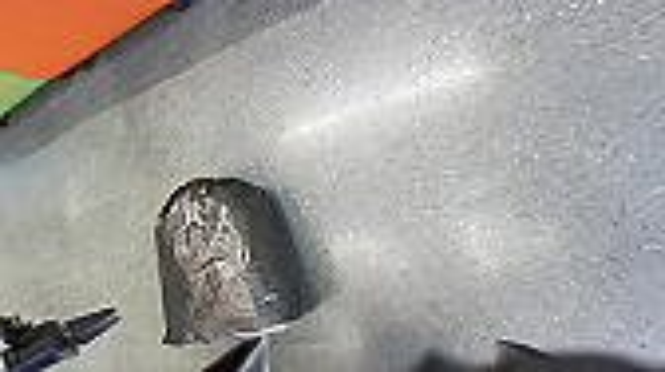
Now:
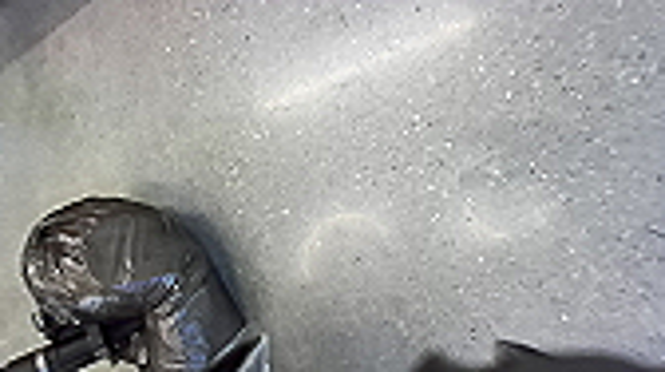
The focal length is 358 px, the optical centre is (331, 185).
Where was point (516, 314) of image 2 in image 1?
[522, 314]
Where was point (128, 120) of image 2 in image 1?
[218, 158]
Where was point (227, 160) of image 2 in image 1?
[303, 194]
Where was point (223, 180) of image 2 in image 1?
[298, 208]
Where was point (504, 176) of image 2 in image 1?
[513, 216]
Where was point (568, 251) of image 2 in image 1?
[557, 270]
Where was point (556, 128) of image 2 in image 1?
[548, 186]
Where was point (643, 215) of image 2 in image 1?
[605, 247]
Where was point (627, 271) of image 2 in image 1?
[596, 284]
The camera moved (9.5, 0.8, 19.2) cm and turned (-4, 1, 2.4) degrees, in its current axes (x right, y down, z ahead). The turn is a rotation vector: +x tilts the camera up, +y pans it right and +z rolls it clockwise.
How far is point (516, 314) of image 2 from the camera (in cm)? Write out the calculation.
Same point in image 1: (522, 314)
Lens distortion: small
With the camera's turn undone = (522, 314) rotated by (4, -1, -2.4) degrees = (515, 278)
Disparity in y = 278 - 314 = -36 px
Pixels from centre = 278 - 185 = 93 px
Depth = (focal length * move down - pixels from centre * move ahead) / disparity = (358 * 0.8 - 93 * 19.2) / (-36) = (286.4 - 1785.6) / (-36) = -1499.2 / (-36) = 41.6 cm
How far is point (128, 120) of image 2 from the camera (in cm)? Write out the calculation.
Same point in image 1: (218, 158)
Lens distortion: small
With the camera's turn undone = (218, 158) rotated by (4, -1, -2.4) degrees = (209, 137)
Disparity in x = 209 - 128 = 81 px
Pixels from centre = 209 - 331 = -122 px
Depth = (focal length * move right - pixels from centre * move ahead) / disparity = (358 * 9.5 - (-122) * 19.2) / 81 = (3401 - (-2342.4)) / 81 = 5743.4 / 81 = 70.9 cm
